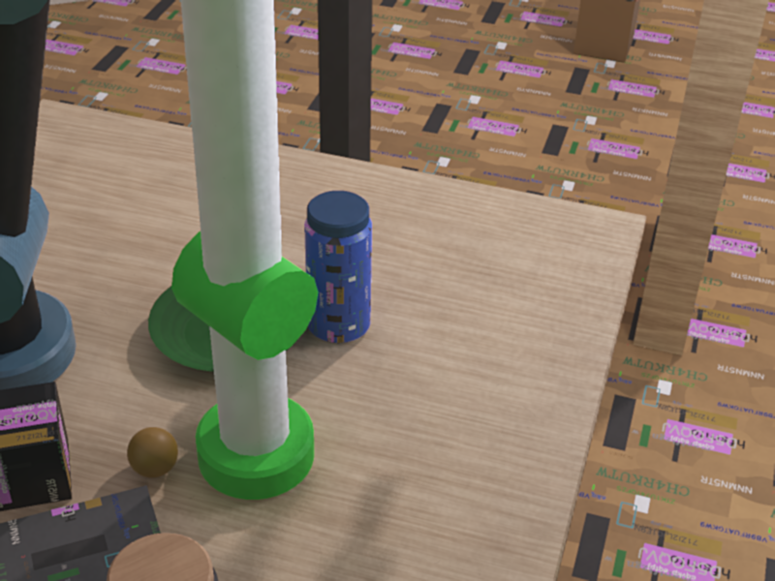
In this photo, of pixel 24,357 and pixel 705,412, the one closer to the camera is pixel 24,357.
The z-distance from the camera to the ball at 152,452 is 1002 mm.
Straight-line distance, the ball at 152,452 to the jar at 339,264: 237 mm.
